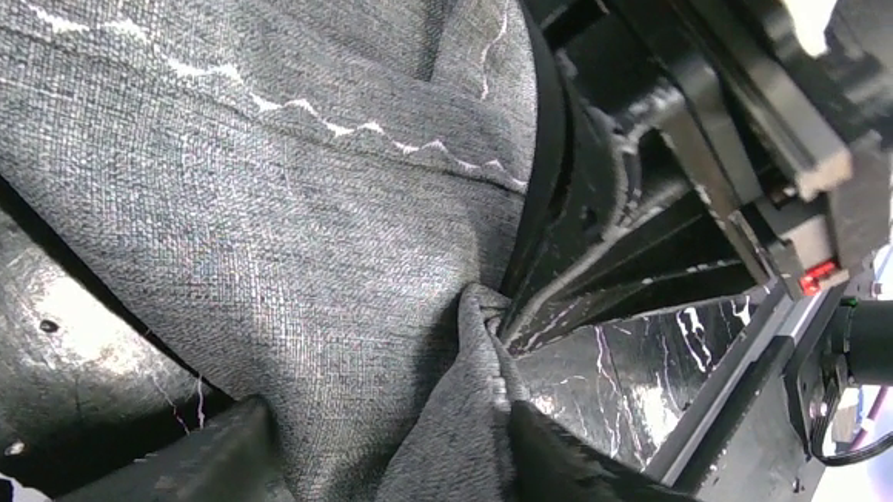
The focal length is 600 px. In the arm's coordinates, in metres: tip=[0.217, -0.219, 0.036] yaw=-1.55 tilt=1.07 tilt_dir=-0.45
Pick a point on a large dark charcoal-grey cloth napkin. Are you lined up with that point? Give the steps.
Large dark charcoal-grey cloth napkin: pixel (279, 151)
Spot straight below the gripper: (380, 414)
Error right in the picture ≈ -0.028 m
Error up in the picture ≈ 0.063 m
Picture right, in the arm's axes = (cos(yaw), sin(yaw)) = (cos(-1.55), sin(-1.55)) = (0.021, -1.000)
Picture up, in the arm's axes = (-sin(yaw), cos(yaw)) = (1.000, 0.021)
Move = error right × picture right + error up × picture up = -0.028 × (0.021, -1.000) + 0.063 × (1.000, 0.021) = (0.062, 0.029) m
Target = tip + move = (0.217, -0.219) + (0.062, 0.029) = (0.279, -0.190) m
Length of the move = √(0.062² + 0.029²) = 0.068 m
Lined up (within 0.02 m)? 0.068 ≥ 0.02, so no
